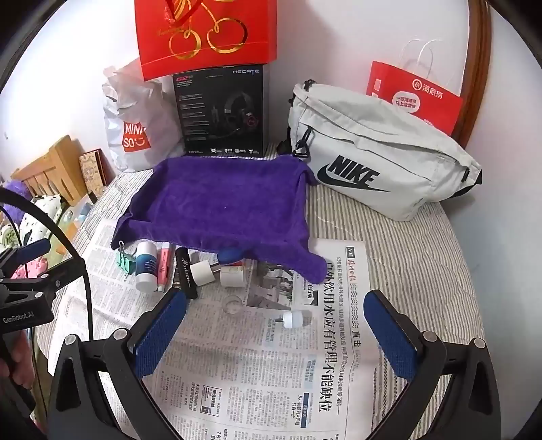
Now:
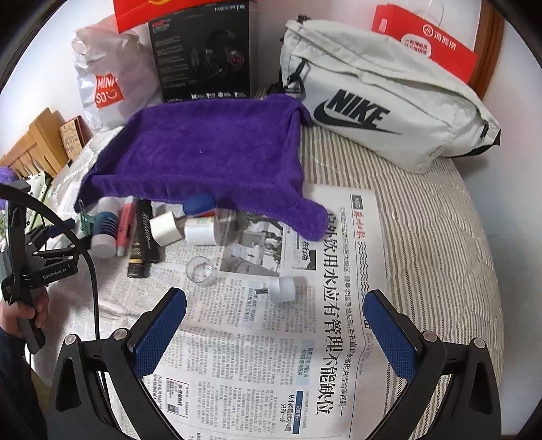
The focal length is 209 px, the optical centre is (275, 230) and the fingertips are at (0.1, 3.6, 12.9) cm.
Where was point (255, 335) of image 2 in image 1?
[274, 351]
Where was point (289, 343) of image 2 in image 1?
[299, 356]
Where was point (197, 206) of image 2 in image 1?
[229, 258]
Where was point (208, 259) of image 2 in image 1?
[237, 297]
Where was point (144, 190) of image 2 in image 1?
[180, 239]
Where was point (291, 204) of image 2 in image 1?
[299, 258]
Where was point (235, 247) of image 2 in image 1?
[257, 288]
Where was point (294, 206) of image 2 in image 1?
[302, 259]
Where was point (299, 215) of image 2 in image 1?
[306, 265]
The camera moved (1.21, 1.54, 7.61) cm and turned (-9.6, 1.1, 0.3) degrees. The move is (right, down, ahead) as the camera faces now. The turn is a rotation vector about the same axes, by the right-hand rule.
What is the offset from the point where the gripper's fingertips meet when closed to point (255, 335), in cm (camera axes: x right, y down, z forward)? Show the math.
Match in image 1: (274, 351)
Lens distortion: too large to triangulate
Depth ≈ 16.0 cm
Right of the camera ≈ -1.7 cm
Down from the camera ≈ 8.9 cm
From the fingertips = (right, down, depth) - fingertips = (-1.7, 8.9, 16.0) - (0.1, 3.6, 12.9) = (-1.8, 5.3, 3.1) cm
Between the fingers? no
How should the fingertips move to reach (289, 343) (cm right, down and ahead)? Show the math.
Match in image 1: (299, 356)
Lens distortion: too large to triangulate
Depth ≈ 15.5 cm
Right of the camera ≈ 1.2 cm
Down from the camera ≈ 9.4 cm
From the fingertips = (right, down, depth) - fingertips = (1.2, 9.4, 15.5) - (0.1, 3.6, 12.9) = (1.1, 5.8, 2.6) cm
Between the fingers? no
